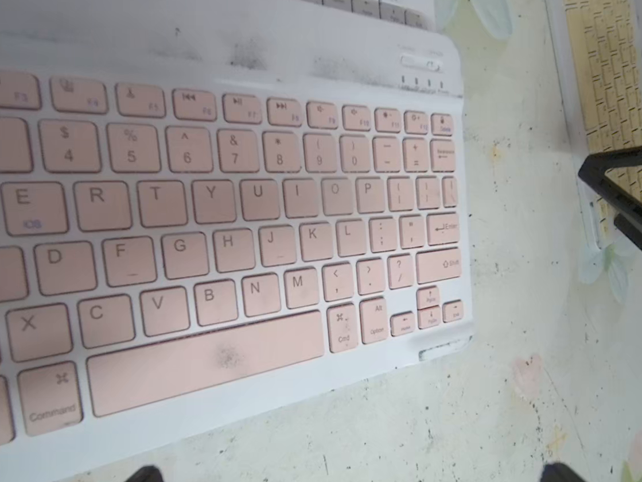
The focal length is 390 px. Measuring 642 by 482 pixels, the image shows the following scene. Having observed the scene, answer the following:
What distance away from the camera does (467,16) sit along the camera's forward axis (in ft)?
0.784

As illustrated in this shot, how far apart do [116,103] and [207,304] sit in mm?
66

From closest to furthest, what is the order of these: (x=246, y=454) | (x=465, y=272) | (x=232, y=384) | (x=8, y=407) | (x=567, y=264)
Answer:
(x=8, y=407), (x=232, y=384), (x=246, y=454), (x=465, y=272), (x=567, y=264)

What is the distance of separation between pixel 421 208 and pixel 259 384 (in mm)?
106

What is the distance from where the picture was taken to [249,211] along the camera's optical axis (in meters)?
0.148

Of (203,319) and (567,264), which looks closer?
(203,319)

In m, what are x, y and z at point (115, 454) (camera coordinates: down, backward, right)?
(0.065, -0.127, -0.065)

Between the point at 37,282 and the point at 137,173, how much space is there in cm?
4.1

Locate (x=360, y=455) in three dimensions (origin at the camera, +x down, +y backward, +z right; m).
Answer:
(0.107, -0.196, 0.021)

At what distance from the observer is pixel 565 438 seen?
0.277 metres

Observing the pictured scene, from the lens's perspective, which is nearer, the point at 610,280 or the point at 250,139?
the point at 250,139

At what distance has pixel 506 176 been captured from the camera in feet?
0.828

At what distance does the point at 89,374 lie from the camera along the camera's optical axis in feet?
0.404

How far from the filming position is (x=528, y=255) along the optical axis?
0.261 metres

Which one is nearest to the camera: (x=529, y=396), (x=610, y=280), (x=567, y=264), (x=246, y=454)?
(x=246, y=454)

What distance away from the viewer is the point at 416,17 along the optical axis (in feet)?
0.710

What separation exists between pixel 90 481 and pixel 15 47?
13.6cm

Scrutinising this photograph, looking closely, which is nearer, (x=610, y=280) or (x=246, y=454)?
(x=246, y=454)

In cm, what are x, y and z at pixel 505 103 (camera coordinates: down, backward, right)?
(-8.5, -25.3, 12.4)

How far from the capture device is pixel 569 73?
28.5cm

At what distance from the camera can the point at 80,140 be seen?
125 millimetres

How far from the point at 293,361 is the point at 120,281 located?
0.067 m

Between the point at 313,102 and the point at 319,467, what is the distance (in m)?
0.159
